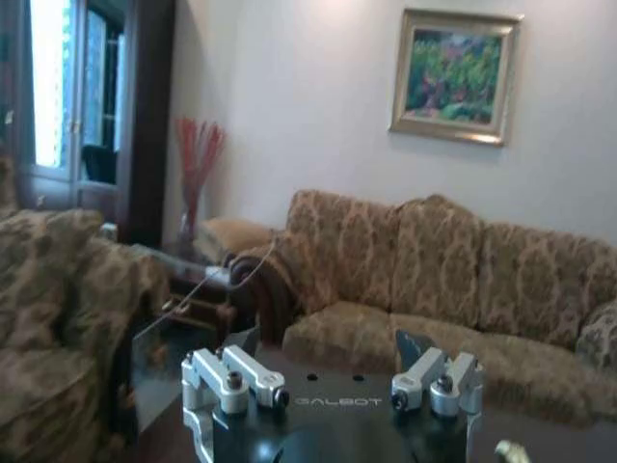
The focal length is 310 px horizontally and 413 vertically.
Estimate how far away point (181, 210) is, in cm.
264.2
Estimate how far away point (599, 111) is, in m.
2.052
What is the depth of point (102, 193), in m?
2.296
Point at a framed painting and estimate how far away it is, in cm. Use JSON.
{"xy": [455, 76], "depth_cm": 221.5}
